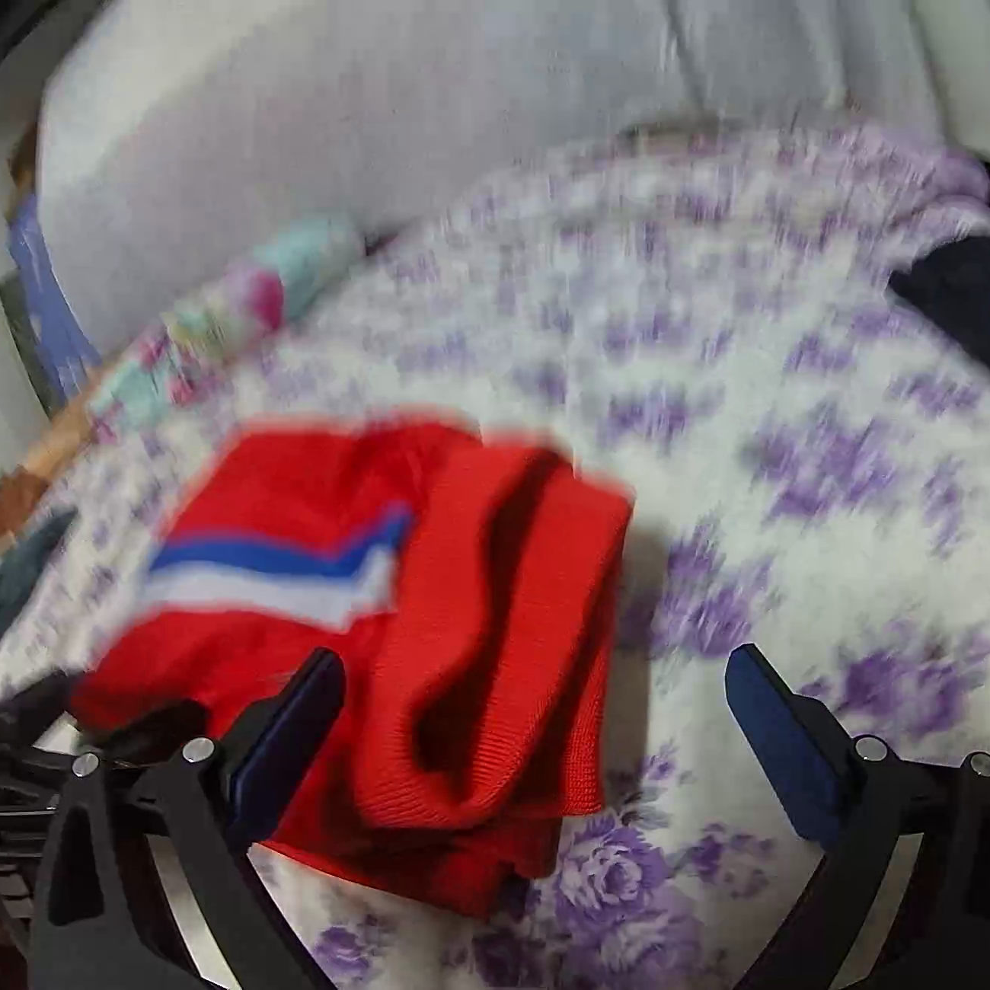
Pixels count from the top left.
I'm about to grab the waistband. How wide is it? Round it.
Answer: about 5 cm
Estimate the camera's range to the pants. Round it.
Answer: about 17 cm
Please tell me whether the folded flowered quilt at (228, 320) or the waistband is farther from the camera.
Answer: the folded flowered quilt
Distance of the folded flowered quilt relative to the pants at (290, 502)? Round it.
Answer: about 46 cm
